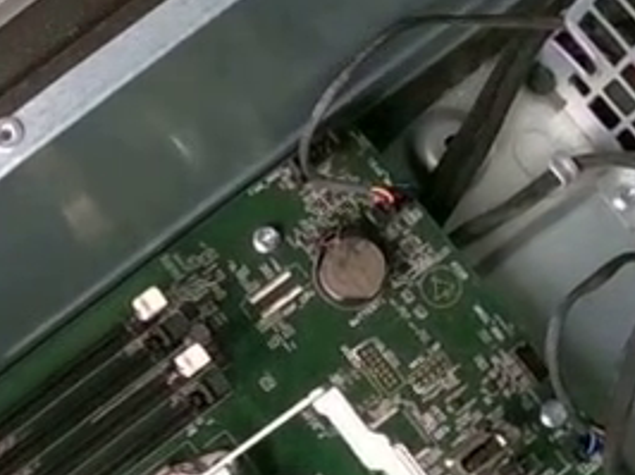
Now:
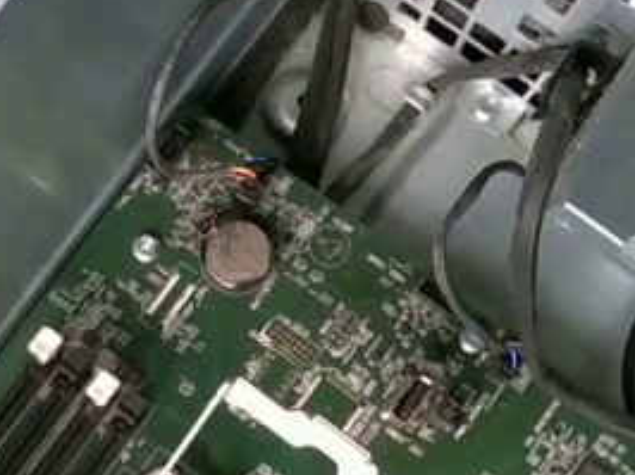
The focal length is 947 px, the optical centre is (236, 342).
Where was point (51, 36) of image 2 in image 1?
[267, 18]
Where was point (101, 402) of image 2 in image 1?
[187, 372]
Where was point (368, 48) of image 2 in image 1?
[526, 109]
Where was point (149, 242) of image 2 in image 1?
[270, 234]
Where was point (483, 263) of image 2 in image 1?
[585, 344]
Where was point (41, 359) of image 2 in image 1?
[142, 316]
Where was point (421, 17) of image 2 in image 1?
[589, 94]
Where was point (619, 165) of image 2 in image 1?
out of view
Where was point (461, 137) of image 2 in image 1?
[593, 218]
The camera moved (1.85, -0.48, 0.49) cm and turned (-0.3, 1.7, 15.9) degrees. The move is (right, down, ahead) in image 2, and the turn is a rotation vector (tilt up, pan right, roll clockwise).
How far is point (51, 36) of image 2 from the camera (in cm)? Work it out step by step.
Same point in image 1: (267, 18)
Lens distortion: small
Corrected for the turn = (267, 18) rotated by (0.3, -1.7, -15.9) degrees = (148, 20)
Shift in x = 148 - 51 = 97 px
Pixels from centre = 148 - 236 = -88 px
Depth = (focal length × move right - pixels from centre × move ahead) / shift = (947 × 1.85 - (-88) × 0.49) / 97 = (1751.95 - (-43.12)) / 97 = 1795.07 / 97 = 18.5 cm
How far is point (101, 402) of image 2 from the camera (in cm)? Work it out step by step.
Same point in image 1: (187, 372)
Lens distortion: small
Corrected for the turn = (187, 372) rotated by (0.3, -1.7, -15.9) degrees = (169, 383)
Shift in x = 169 - 101 = 68 px
Pixels from centre = 169 - 236 = -67 px
Depth = (focal length × move right - pixels from centre × move ahead) / shift = (947 × 1.85 - (-67) × 0.49) / 68 = (1751.95 - (-32.83)) / 68 = 1784.78 / 68 = 26.2 cm
